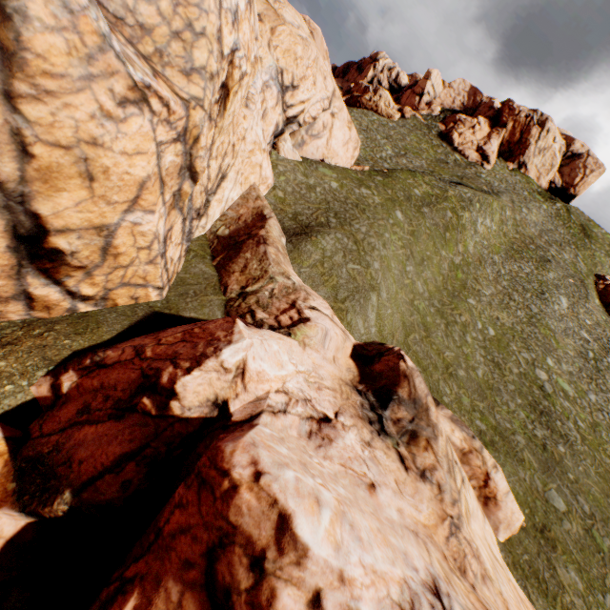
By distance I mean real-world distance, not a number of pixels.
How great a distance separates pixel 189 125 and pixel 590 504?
31.0 metres

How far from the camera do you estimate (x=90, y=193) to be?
31.6 feet

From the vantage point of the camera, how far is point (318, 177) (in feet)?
90.4

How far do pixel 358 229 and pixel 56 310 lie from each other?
19677 mm

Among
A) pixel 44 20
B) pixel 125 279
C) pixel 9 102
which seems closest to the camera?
pixel 44 20

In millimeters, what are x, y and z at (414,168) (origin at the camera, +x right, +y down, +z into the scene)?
(18260, -22884, 51031)

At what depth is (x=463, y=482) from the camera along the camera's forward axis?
1458 centimetres

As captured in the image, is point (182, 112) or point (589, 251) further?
point (589, 251)

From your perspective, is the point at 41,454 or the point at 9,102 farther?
the point at 41,454

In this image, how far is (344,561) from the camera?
581 centimetres

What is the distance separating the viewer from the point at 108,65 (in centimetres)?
800

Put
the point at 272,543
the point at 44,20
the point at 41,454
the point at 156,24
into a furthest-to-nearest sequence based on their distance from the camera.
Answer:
the point at 156,24 → the point at 41,454 → the point at 44,20 → the point at 272,543

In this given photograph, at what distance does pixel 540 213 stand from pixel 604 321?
24097mm

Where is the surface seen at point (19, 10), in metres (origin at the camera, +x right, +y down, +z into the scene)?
(-5.98, -6.18, 6.39)

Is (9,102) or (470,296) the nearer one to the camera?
(9,102)

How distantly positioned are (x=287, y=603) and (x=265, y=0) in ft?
99.4

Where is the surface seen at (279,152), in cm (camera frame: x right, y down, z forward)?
(-217, -1316, 2623)

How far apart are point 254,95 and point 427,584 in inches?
958

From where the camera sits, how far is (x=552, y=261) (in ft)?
154

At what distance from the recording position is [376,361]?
17.4 meters

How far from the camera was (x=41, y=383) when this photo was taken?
10.2m

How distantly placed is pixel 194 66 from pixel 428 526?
702 inches

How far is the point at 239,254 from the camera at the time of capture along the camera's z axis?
17.5m
